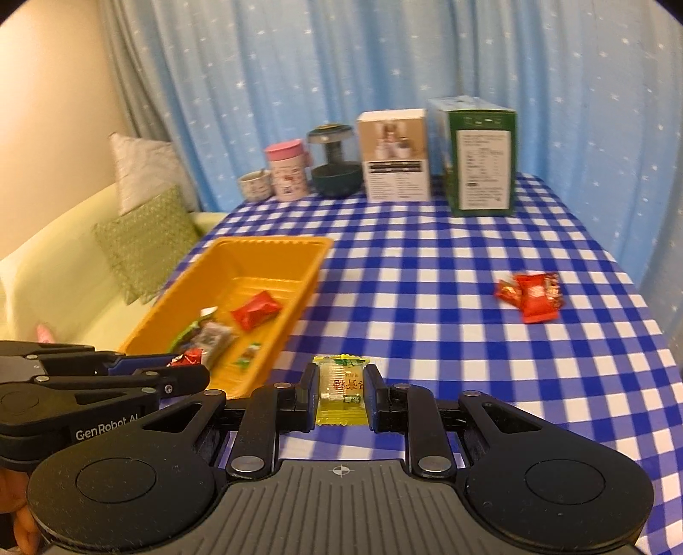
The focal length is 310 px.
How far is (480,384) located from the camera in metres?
0.304

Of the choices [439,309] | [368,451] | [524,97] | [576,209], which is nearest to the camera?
[368,451]

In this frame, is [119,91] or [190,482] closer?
[190,482]

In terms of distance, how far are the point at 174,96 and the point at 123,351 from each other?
1320mm

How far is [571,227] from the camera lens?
476 millimetres

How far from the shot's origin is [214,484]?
0.162 ft

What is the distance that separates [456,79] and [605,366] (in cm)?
74.0

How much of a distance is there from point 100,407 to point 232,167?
1359 millimetres

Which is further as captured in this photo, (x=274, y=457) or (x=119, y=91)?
(x=119, y=91)

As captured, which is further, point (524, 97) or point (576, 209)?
point (576, 209)

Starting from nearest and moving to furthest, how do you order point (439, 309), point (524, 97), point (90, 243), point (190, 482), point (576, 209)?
1. point (190, 482)
2. point (439, 309)
3. point (524, 97)
4. point (576, 209)
5. point (90, 243)

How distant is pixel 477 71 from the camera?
62.6 centimetres

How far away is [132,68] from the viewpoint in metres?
1.016

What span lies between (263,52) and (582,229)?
1042mm

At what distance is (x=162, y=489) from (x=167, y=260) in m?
1.353

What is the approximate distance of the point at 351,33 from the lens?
2.215ft

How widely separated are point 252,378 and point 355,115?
853 millimetres

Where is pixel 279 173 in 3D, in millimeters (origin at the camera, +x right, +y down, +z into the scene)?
(-149, -296, 729)

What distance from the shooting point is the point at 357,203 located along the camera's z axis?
0.687m

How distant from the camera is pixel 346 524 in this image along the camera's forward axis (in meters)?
0.042

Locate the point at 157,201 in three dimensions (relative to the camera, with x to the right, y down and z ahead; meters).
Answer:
(-0.766, -0.393, 1.138)

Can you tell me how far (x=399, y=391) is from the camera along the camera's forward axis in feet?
0.314

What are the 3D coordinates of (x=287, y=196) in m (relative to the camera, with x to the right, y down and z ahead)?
(-0.131, -0.243, 0.756)
